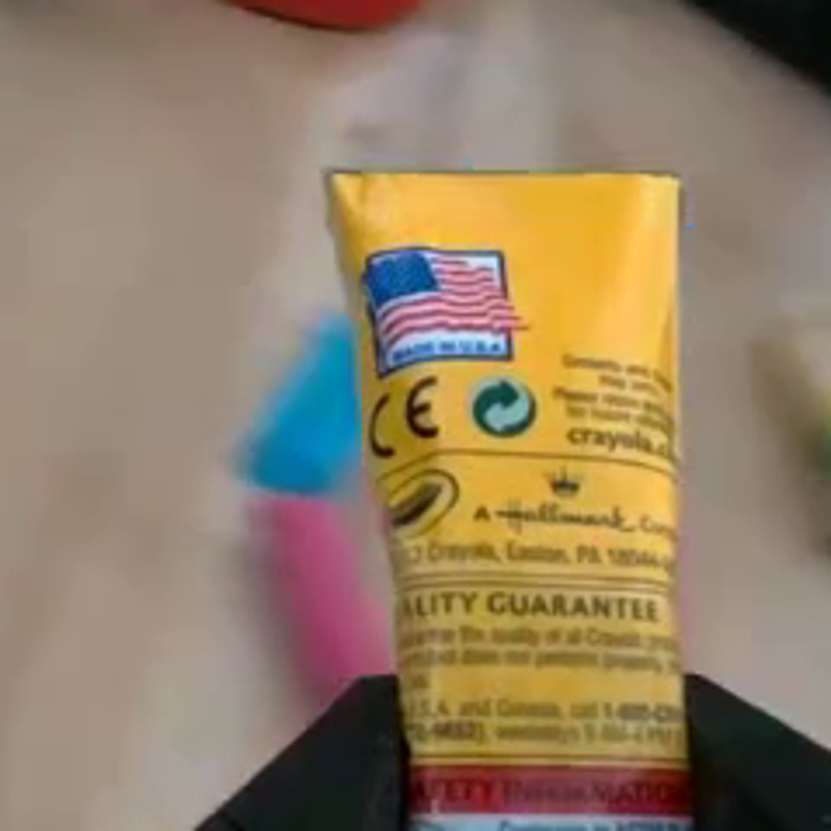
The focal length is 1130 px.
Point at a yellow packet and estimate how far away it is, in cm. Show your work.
Position in the image: (505, 265)
Edge pixels: (398, 668), (675, 651)
Size in pixels = √((675 - 398)² + (668 - 651)²) = 278 px
Physical size ≈ 2.3 cm
Distance = focal length · physical size / size in pixels = 1130 · 2.3 / 278 = 9.3 cm
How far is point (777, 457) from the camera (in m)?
0.36
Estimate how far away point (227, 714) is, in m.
0.23
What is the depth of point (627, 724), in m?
0.09
